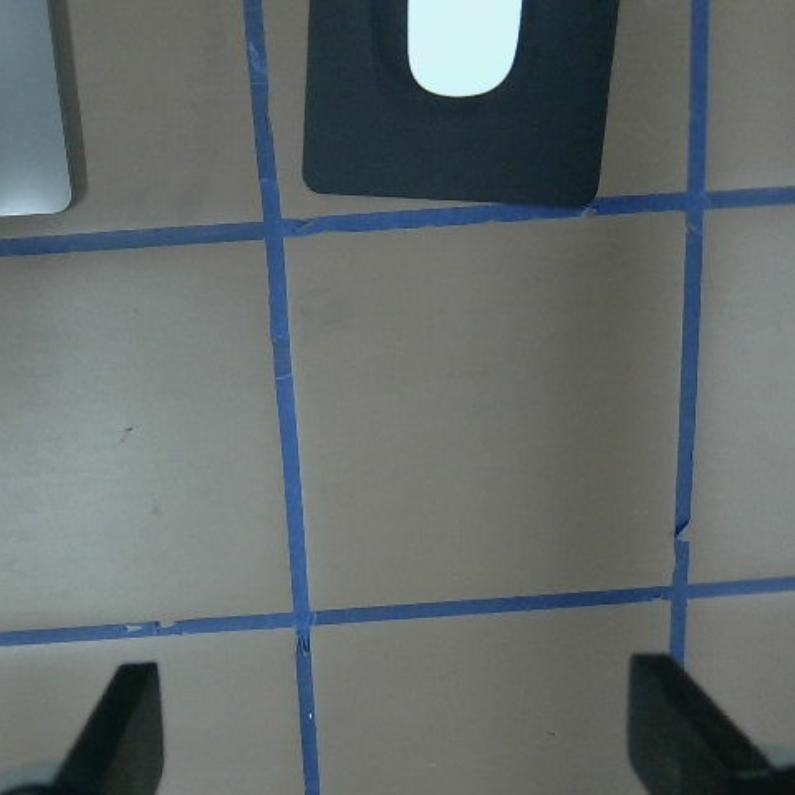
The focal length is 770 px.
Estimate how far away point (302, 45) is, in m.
0.41
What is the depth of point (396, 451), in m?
0.46
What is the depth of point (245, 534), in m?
0.47
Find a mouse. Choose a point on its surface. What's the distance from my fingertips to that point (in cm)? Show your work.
Where the fingertips would meet: pixel (389, 674), depth ≈ 16.0 cm
Mouse: pixel (462, 43), depth ≈ 40.0 cm
Forward = object depth - fingertip depth = 40.0 - 16.0 = 24.0 cm
Right of the fingertips ≈ 5.6 cm
Down from the fingertips ≈ -24.2 cm
Total distance = √(forward² + right² + down²) = √(24.0² + 5.6² + (-24.2)²) = 34.5 cm
